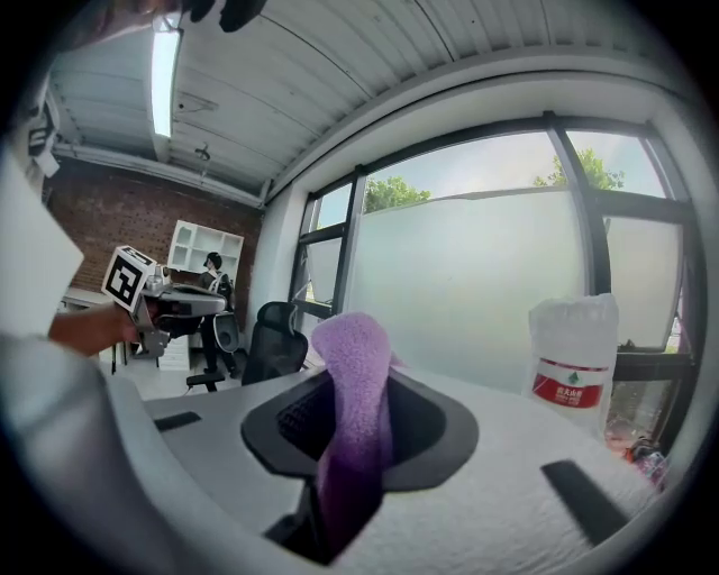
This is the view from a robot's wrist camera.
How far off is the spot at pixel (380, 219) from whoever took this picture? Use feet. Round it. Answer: Approximately 5 ft
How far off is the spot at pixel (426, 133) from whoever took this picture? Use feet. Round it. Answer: Approximately 3 ft
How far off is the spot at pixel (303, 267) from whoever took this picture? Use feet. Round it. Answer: Approximately 7 ft
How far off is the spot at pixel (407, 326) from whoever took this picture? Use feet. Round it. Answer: Approximately 4 ft
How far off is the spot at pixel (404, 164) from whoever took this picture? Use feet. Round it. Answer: Approximately 4 ft
